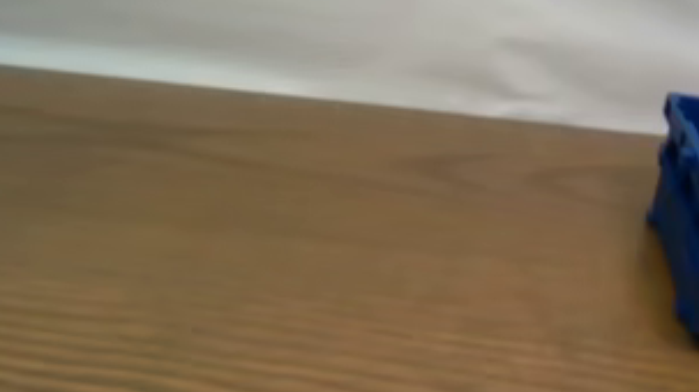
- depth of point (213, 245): 0.440 m
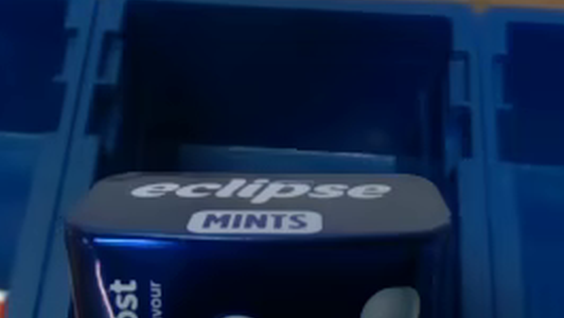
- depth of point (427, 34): 0.187 m
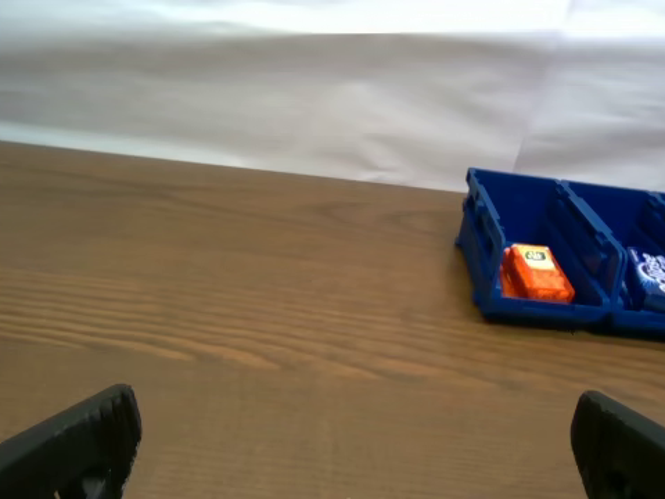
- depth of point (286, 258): 0.441 m
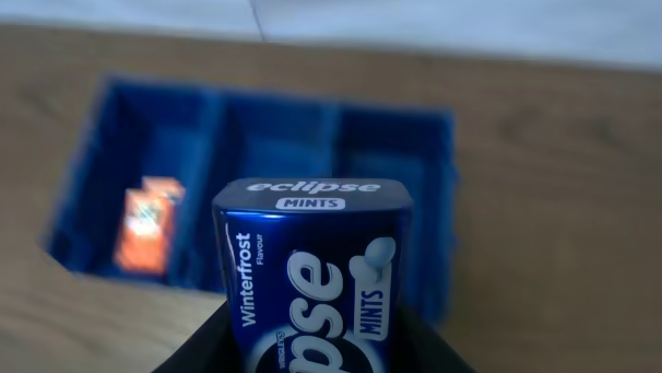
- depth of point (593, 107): 0.375 m
